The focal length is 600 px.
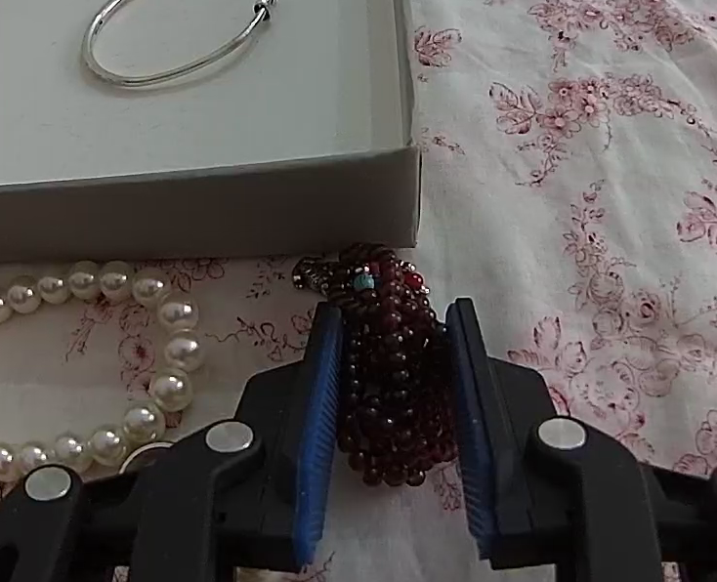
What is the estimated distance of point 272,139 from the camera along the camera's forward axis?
162mm

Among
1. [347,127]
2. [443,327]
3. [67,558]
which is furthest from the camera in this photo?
[347,127]

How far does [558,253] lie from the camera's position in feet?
0.463

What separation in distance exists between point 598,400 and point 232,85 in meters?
0.136

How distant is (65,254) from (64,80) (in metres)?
0.081

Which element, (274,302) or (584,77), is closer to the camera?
(274,302)

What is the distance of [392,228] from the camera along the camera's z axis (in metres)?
0.134

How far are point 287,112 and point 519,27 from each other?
3.31 inches

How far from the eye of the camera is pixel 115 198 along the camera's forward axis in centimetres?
11.9

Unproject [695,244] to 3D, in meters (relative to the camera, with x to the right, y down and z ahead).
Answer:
(0.086, -0.009, 0.138)

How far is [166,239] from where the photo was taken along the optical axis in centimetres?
13.4

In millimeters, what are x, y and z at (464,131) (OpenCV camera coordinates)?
(29, -44, 161)

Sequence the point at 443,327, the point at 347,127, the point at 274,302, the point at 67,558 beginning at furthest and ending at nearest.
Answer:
the point at 347,127 → the point at 274,302 → the point at 443,327 → the point at 67,558

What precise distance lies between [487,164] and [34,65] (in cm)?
16.6

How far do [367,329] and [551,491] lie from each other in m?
0.055

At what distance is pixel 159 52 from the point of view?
18.5cm

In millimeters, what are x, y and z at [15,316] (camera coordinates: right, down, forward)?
(-91, 11, 142)

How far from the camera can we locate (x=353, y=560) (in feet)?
0.368

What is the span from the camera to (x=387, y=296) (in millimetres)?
124

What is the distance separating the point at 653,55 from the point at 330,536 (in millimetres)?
174

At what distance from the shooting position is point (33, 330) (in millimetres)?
140

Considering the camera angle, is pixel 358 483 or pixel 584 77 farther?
pixel 584 77
